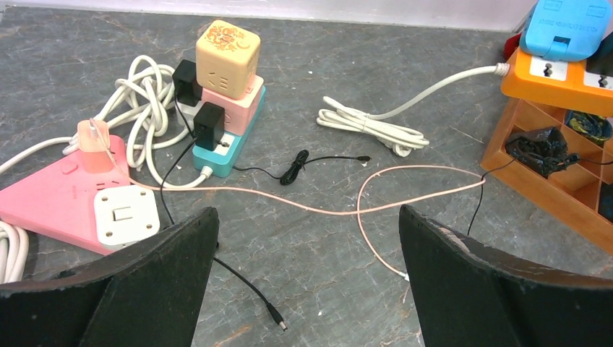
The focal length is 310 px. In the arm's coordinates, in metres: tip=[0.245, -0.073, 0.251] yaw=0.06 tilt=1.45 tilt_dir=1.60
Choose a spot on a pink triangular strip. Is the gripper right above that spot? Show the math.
Pink triangular strip: pixel (58, 203)
Spot straight below the gripper: (263, 303)
Gap right in the image ≈ -0.219 m
Gap up in the image ≈ 0.081 m
Image right, in the arm's axes = (cos(yaw), sin(yaw)) = (cos(0.06), sin(0.06)) = (0.998, 0.060)
Image up, in the arm's axes = (-sin(yaw), cos(yaw)) = (-0.060, 0.998)
Move = gap right × image right + gap up × image up = -0.219 × (0.998, 0.060) + 0.081 × (-0.060, 0.998) = (-0.223, 0.068) m
Goal = tip + move = (0.245, -0.073) + (-0.223, 0.068) = (0.022, -0.005) m
Distance to move = √((-0.223)² + 0.068²) = 0.233 m
Lined up (within 0.02 m)? 0.233 ≥ 0.02, so no
